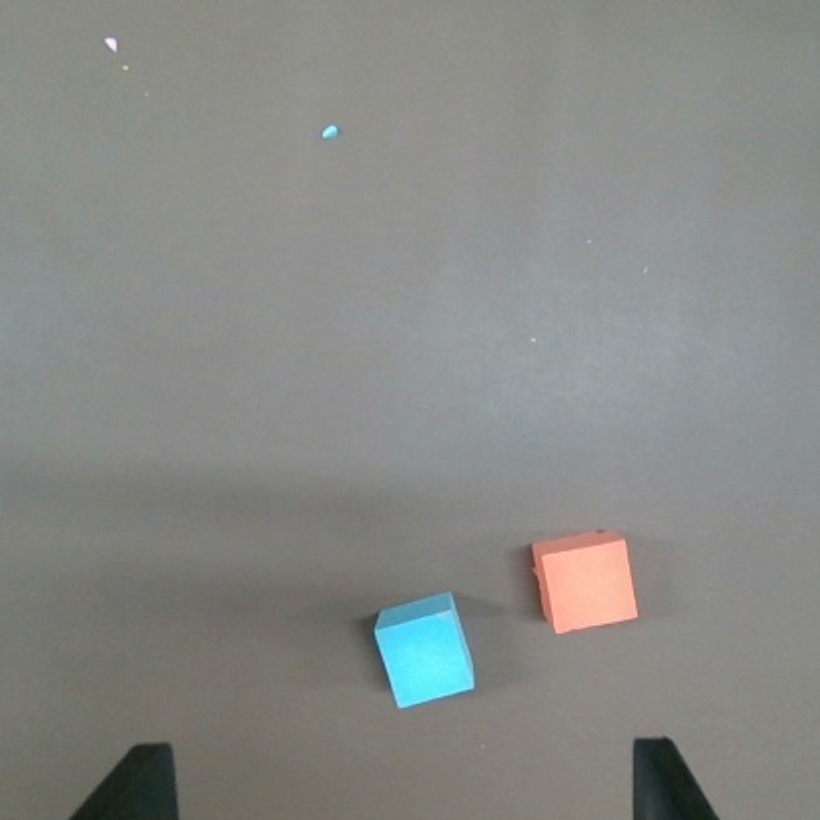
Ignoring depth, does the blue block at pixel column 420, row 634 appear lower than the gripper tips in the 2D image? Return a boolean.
false
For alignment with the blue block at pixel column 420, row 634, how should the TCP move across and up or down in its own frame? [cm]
1 to the left / 11 down
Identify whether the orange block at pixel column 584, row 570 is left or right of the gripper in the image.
right
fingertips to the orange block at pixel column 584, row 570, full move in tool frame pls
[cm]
11 to the right / 6 down / 39 forward
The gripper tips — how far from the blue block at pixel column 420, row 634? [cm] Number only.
40
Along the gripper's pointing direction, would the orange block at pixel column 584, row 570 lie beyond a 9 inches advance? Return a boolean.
true
